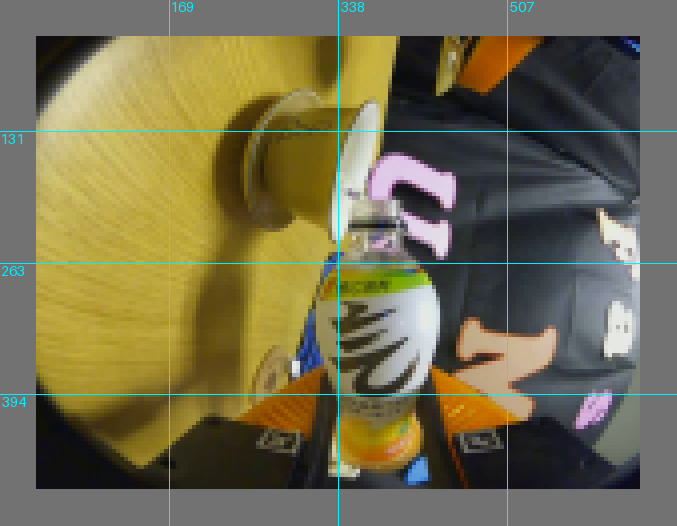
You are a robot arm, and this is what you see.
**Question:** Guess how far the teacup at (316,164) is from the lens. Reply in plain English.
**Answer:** Roughly 3.1 inches.

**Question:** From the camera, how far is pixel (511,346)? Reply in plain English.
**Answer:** It's about 21.9 inches away.

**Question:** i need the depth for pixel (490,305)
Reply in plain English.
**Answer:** 24.4 inches, roughly.

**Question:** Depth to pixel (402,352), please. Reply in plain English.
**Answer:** 3.8 inches or so.

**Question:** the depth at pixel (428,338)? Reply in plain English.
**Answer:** 4.0 inches.

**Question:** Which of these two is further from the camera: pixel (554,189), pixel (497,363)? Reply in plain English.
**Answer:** That's pixel (554,189).

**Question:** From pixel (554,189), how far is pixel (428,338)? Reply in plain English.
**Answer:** Roughly 40.9 inches in a straight line.

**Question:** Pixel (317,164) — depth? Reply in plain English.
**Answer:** Roughly 3.1 inches from the viewpoint.

